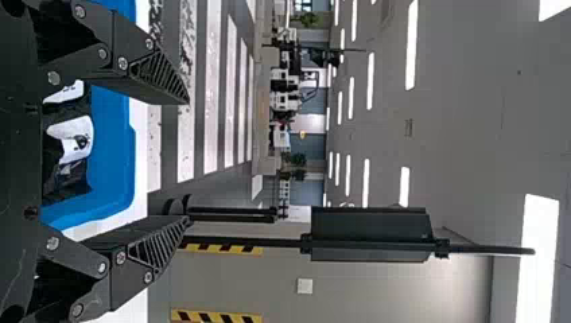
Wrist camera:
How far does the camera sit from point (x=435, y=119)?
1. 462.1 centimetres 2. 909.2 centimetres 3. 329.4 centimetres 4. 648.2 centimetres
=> 3. 329.4 centimetres
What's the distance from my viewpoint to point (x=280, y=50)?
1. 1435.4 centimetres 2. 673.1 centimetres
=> 2. 673.1 centimetres
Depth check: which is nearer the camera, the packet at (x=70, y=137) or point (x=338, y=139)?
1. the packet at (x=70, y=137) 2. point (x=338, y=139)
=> 1. the packet at (x=70, y=137)
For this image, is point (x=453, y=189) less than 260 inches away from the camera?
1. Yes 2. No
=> 1. Yes
